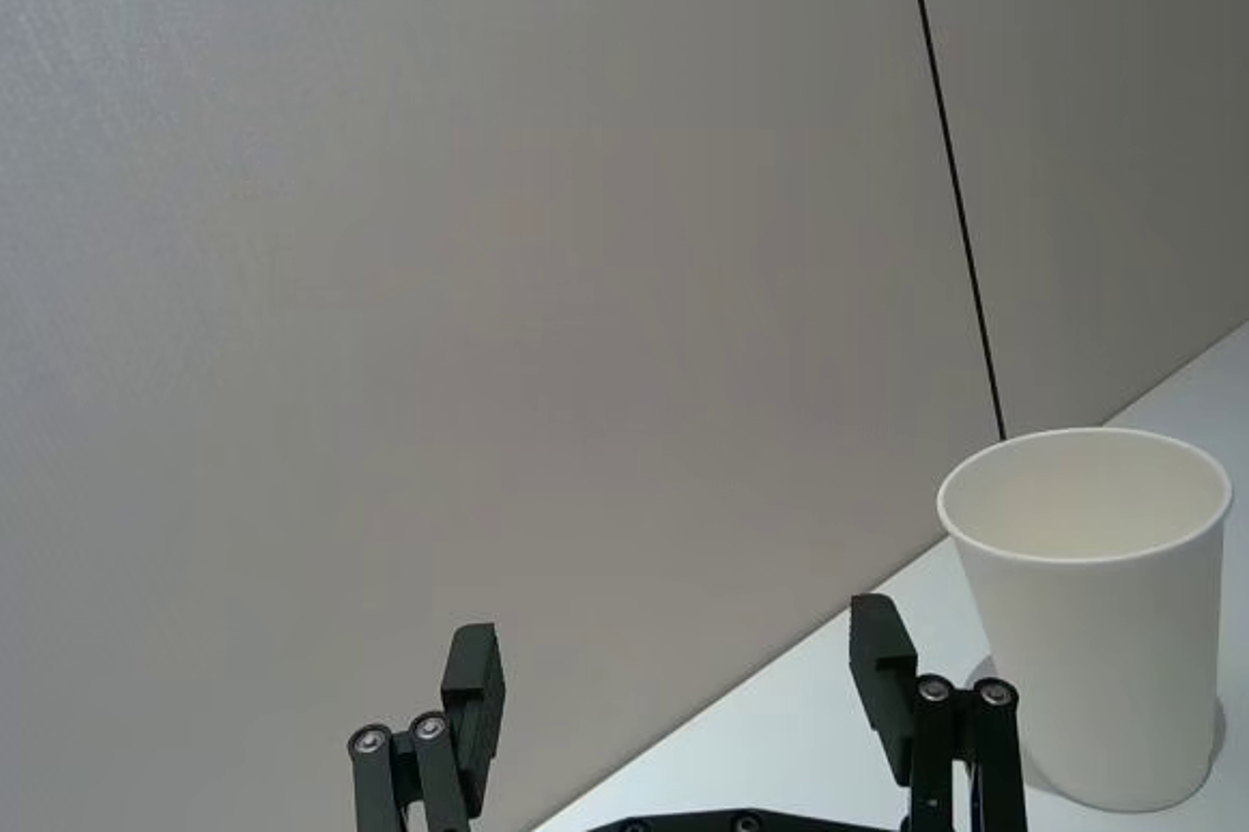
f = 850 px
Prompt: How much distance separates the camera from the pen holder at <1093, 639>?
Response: The depth is 25.4 centimetres.

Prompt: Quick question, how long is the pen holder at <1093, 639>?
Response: 13.0 centimetres, roughly.

